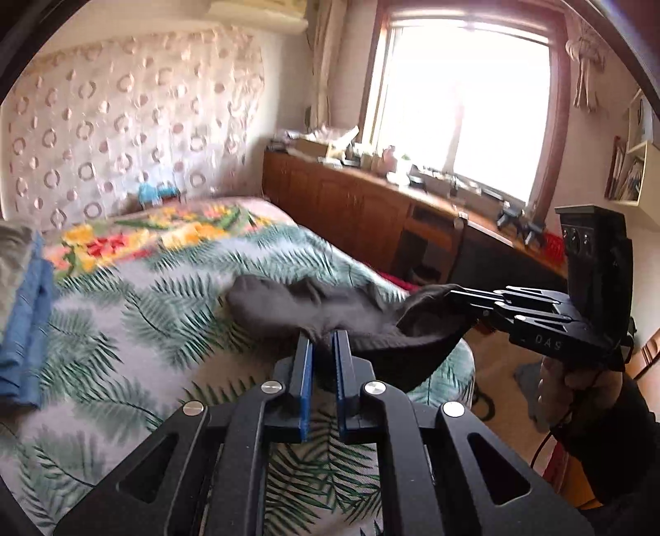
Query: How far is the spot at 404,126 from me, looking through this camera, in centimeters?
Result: About 165.6 centimeters from the camera.
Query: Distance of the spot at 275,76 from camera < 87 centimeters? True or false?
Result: False.
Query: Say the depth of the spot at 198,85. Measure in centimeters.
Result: That's 135.9 centimeters.
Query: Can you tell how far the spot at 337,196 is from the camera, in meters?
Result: About 1.679 meters from the camera.
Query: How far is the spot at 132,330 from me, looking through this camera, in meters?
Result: The camera is 0.259 meters from the spot at 132,330.
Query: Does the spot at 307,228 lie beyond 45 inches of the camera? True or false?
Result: True.
